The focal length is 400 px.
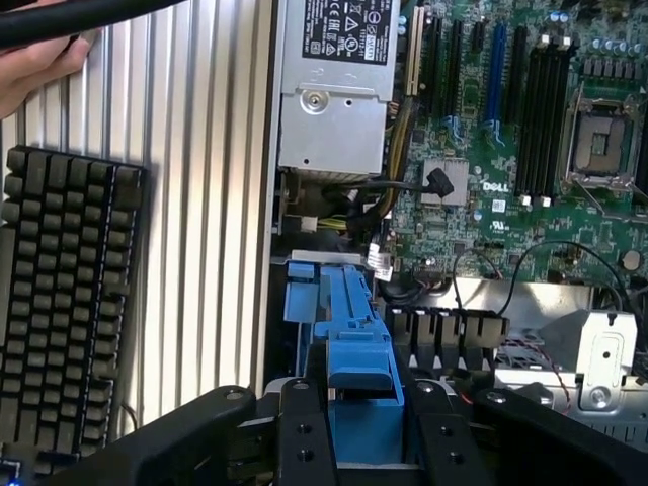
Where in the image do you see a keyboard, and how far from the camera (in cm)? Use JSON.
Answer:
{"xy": [61, 305], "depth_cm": 37.3}

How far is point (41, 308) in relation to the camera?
1.226ft

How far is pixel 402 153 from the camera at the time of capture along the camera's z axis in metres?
0.306

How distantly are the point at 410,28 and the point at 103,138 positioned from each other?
314 mm

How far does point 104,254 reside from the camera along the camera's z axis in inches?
14.65

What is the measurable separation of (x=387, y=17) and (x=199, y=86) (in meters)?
0.228

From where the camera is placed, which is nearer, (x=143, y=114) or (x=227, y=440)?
(x=227, y=440)

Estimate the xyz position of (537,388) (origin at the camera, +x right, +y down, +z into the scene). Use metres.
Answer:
(0.154, 0.102, 0.285)

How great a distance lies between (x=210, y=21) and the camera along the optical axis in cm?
38.6

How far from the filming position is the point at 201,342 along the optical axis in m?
0.420

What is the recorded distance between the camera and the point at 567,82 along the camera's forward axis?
385 mm

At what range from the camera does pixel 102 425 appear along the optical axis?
1.277 ft

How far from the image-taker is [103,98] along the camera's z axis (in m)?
0.388

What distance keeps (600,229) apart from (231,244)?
381 mm

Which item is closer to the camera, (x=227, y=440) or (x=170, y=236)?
(x=227, y=440)

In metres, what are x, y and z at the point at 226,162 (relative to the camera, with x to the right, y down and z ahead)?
(-0.098, -0.085, 0.401)

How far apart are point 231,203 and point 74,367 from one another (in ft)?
0.713
